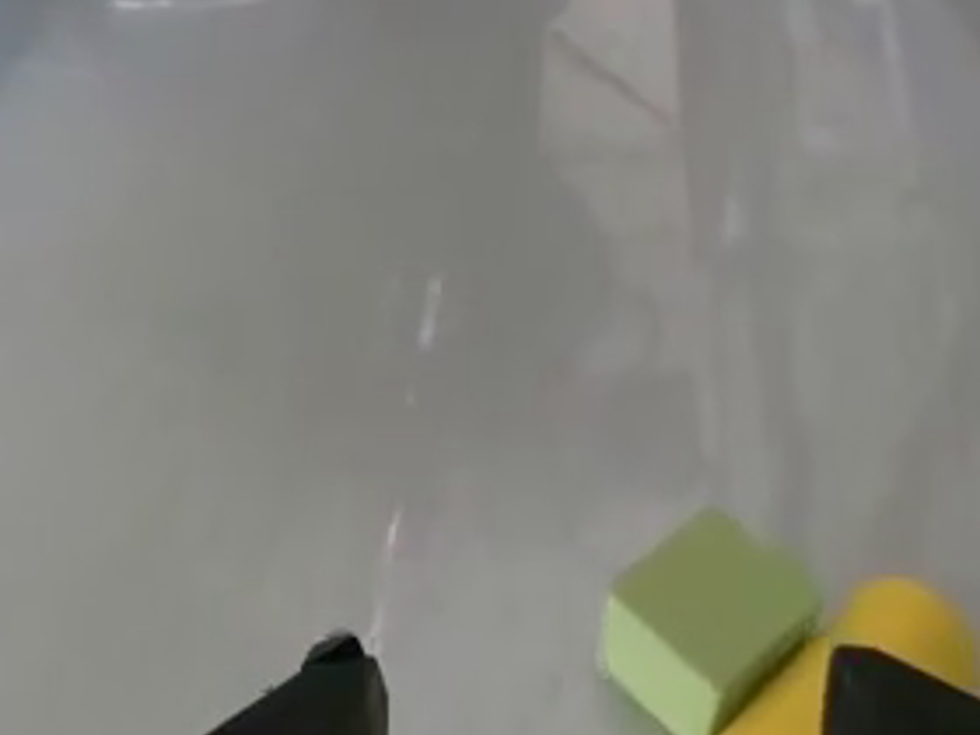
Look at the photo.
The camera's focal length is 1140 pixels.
Does the light green block at (712, 607) fit in 5.6 centimetres of space side to side?
(a) No
(b) Yes
Answer: b
Find the depth of the light green block at (712, 607).
(a) 31.5 centimetres
(b) 21.4 centimetres
Answer: b
